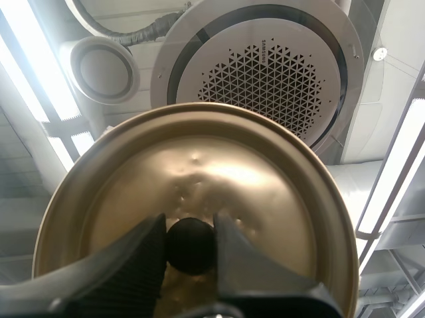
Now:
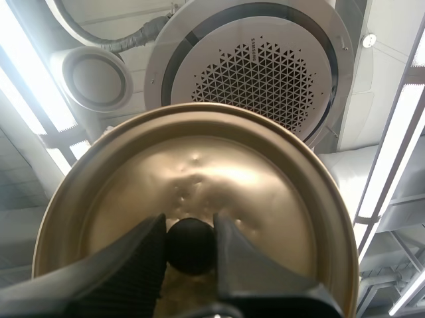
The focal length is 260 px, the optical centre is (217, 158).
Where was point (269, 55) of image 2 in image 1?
[279, 59]
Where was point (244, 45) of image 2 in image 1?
[254, 46]
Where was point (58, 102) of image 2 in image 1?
[64, 91]
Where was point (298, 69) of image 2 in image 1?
[307, 75]
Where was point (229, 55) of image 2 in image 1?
[238, 55]
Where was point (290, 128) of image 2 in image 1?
[295, 134]
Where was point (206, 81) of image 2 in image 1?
[214, 80]
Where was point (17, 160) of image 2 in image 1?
[19, 149]
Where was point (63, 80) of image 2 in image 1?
[70, 69]
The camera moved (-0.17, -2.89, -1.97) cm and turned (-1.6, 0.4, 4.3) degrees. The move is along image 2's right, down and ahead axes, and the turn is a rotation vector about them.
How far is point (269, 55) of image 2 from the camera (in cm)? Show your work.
In image 1: (279, 59)
Lens distortion: small
Without the rotation = (279, 59) rotated by (1.6, -0.4, -4.3) degrees = (270, 46)
Shift in y = 46 - 55 = -9 px, too small to triangulate
Depth by eye: about 102.7 cm
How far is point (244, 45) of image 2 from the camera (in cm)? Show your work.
In image 1: (254, 46)
Lens distortion: small
Without the rotation = (254, 46) rotated by (1.6, -0.4, -4.3) degrees = (244, 35)
Shift in y = 35 - 45 = -10 px
Pixels from centre = 35 - 158 = -123 px
Depth = (focal length * move down - pixels from centre * move ahead) / shift = (260 * (-2.89) - (-123) * (-1.97)) / (-10) = (-751.4 - 242.31) / (-10) = -993.71 / (-10) = 99.4 cm
